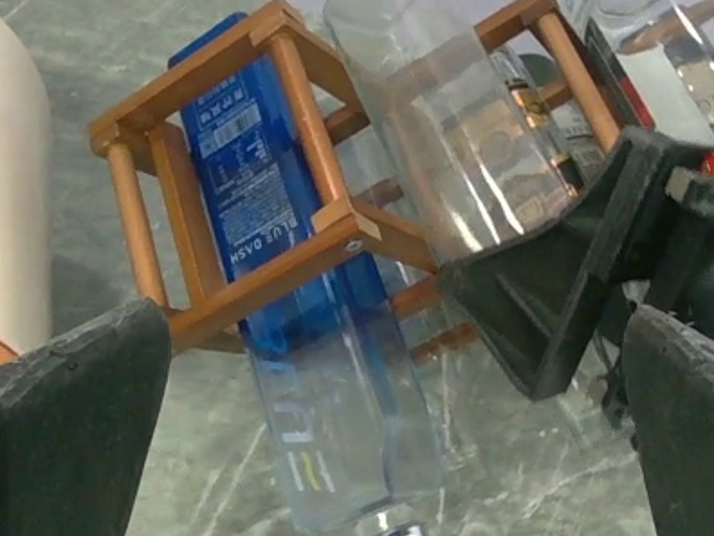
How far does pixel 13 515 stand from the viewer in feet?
0.31

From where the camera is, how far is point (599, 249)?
0.811 feet

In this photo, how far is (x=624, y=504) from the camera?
1.770 ft

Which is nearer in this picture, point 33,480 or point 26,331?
point 33,480

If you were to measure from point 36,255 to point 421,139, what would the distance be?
0.18 meters

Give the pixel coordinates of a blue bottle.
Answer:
[278, 237]

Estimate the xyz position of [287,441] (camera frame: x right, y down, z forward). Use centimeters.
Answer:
(-3.0, 7.8, 36.2)

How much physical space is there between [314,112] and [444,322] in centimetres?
20.9

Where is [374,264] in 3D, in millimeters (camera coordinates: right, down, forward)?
(10, -2, 419)

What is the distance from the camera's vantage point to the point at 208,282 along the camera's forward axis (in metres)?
0.38

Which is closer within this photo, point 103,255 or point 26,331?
point 26,331

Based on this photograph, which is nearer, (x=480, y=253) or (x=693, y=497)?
(x=693, y=497)

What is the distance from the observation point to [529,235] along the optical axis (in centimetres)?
28.6

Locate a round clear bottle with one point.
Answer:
(675, 20)

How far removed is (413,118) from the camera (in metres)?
0.36

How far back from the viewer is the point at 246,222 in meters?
0.40

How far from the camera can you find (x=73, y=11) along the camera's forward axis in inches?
25.33

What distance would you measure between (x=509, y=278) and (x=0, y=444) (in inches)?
9.08

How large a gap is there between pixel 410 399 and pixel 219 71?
0.615 feet
